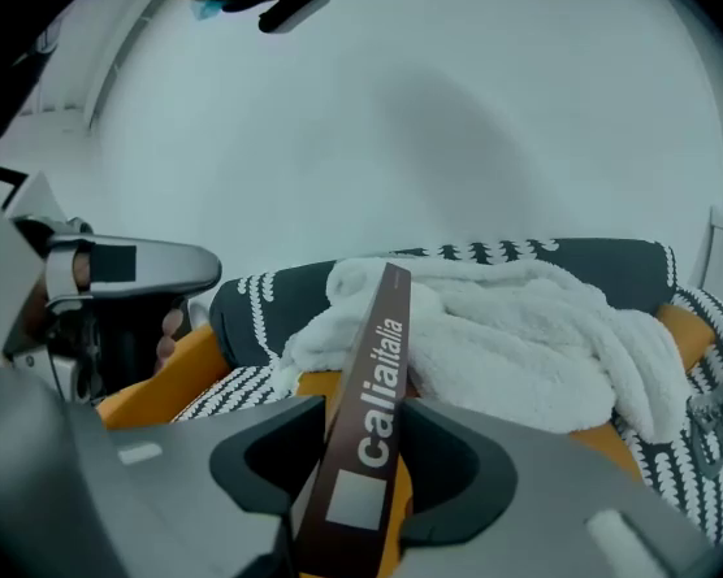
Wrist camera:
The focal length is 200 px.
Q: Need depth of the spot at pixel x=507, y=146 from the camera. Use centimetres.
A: 31.1 cm
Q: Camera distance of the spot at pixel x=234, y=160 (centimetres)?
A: 48.7 cm
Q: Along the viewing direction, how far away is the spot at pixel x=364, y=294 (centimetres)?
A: 34.1 cm
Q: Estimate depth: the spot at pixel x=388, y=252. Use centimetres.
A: 44.5 cm
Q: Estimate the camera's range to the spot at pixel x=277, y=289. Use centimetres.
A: 50.2 cm
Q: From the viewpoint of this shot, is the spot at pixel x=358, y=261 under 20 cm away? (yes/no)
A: no
